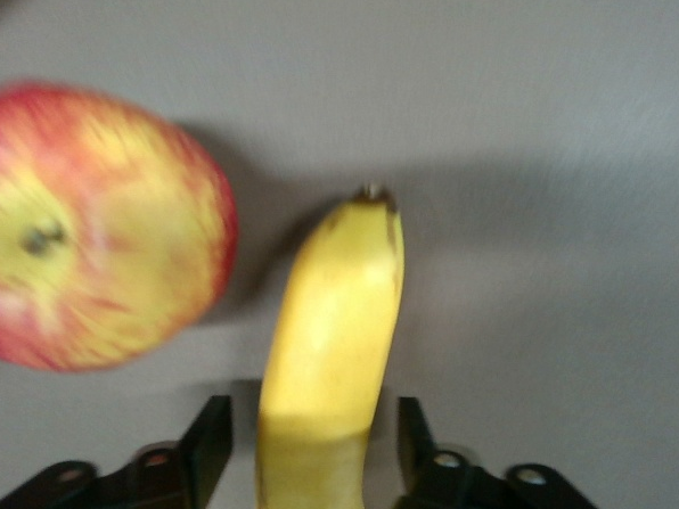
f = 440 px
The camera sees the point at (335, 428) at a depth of 12.9 cm.
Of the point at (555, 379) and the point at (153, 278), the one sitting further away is the point at (555, 379).
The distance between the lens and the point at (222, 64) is 15.3 cm.
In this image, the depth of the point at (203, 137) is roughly 15.6 cm.
